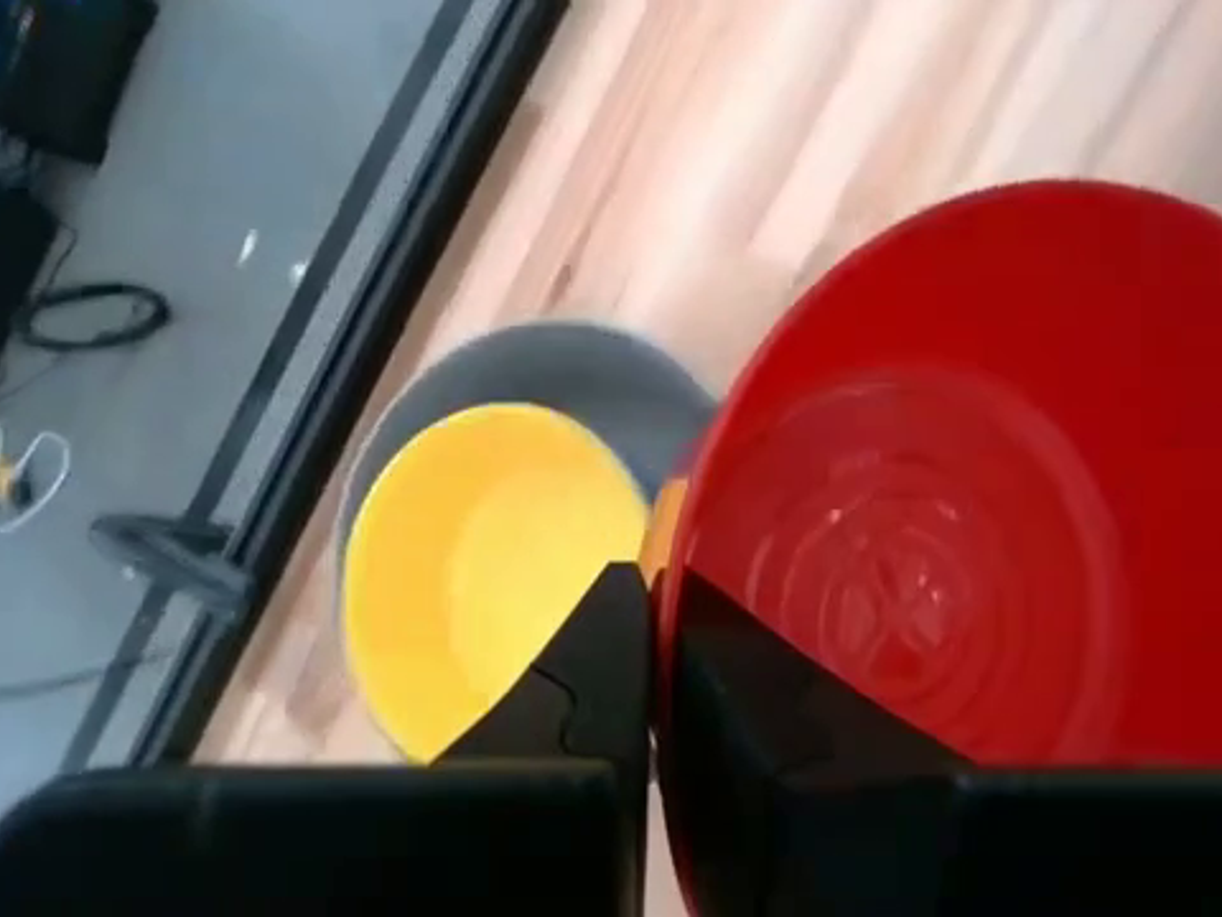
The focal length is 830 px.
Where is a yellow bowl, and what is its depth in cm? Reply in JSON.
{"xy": [505, 508], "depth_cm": 31.3}
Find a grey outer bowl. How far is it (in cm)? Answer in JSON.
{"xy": [574, 368], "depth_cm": 27.6}
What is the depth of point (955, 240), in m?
0.11
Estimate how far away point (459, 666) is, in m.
0.30
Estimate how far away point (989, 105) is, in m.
0.28
